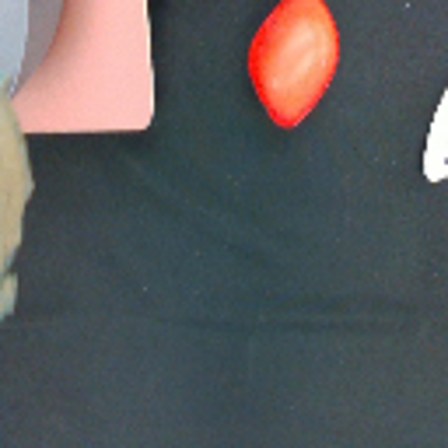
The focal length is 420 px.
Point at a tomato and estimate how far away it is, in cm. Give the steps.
Location: (292, 61)
Edges: (250, 64), (337, 64)
Apparent size = 337 - 250 = 87 px
Physical size ~ 5.8 cm
Distance = focal length * physical size / apparent size = 420 * 5.8 / 87 = 28.0 cm
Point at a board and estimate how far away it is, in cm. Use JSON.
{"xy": [89, 71], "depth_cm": 27.2}
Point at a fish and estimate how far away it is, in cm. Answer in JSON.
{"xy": [435, 148], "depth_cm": 33.7}
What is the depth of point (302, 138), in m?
0.337
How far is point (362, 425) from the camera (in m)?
0.427
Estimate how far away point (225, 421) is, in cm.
42.1
